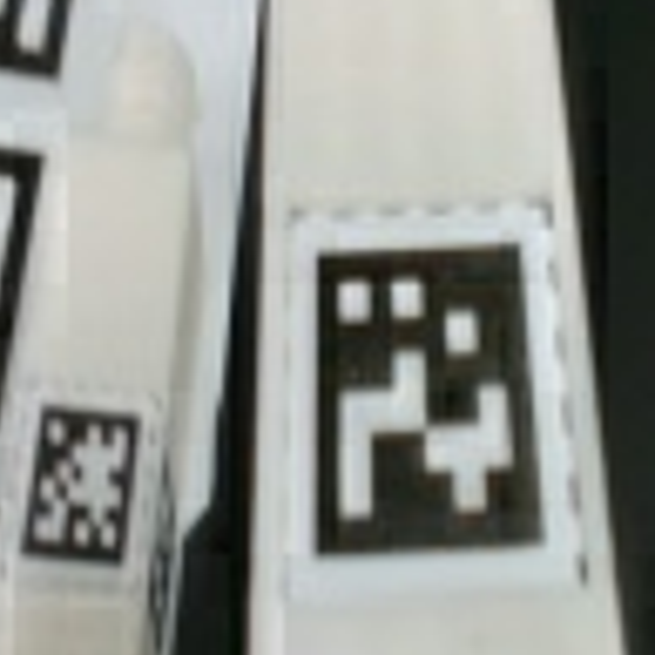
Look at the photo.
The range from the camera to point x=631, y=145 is 29 cm.
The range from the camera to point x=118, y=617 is 20 cm.
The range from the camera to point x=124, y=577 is 21 cm.
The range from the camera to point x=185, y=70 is 26 cm.
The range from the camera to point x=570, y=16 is 30 cm.
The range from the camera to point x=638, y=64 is 30 cm.
